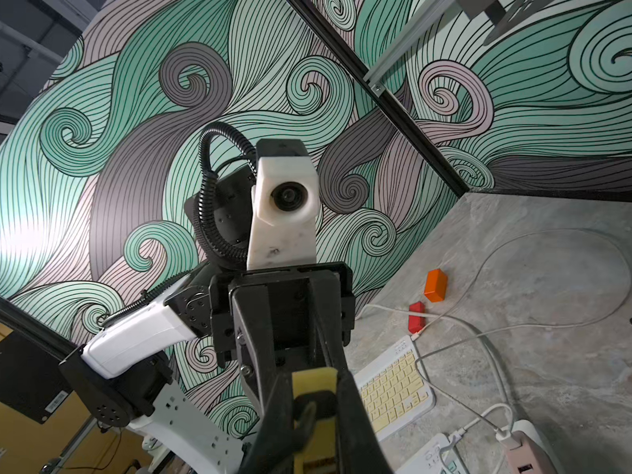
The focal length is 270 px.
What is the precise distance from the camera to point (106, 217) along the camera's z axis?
69.9 centimetres

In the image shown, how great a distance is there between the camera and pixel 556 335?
0.35 meters

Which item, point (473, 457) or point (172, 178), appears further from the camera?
point (172, 178)

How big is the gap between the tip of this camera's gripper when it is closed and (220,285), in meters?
0.12

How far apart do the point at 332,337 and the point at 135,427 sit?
41.9 cm

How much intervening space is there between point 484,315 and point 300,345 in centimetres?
38.8

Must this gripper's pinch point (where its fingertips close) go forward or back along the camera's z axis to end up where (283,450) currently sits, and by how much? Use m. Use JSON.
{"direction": "back", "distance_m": 0.032}

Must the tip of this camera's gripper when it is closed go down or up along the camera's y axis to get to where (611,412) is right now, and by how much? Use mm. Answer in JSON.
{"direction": "down", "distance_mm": 114}

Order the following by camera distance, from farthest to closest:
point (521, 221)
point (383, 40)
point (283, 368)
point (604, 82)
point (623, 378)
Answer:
point (383, 40), point (521, 221), point (604, 82), point (623, 378), point (283, 368)

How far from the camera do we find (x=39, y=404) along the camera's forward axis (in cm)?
77.6

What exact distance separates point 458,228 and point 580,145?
0.26m

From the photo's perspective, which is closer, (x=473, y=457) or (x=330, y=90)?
(x=473, y=457)

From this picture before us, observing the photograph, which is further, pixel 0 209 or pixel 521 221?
pixel 0 209

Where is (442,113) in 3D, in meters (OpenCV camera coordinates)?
(0.283, -0.259, 0.604)

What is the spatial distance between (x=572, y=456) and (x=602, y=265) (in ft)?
0.73

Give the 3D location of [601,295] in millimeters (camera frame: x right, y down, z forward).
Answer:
(354, 68, 337)

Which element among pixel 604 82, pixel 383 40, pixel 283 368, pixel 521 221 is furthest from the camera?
pixel 383 40

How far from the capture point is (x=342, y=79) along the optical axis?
0.71m

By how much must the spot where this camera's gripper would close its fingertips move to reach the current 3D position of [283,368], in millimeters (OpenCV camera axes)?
(-22, 35, 89)

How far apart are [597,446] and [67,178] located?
1.06 metres

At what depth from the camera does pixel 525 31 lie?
1.176 feet

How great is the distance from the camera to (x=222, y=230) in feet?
0.80

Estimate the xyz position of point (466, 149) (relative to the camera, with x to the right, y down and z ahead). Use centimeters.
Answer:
(35.4, -19.3, 63.4)

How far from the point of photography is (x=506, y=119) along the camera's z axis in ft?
1.60

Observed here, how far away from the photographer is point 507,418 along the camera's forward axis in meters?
0.34

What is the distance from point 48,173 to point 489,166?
3.561 ft

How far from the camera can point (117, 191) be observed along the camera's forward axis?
0.69 meters
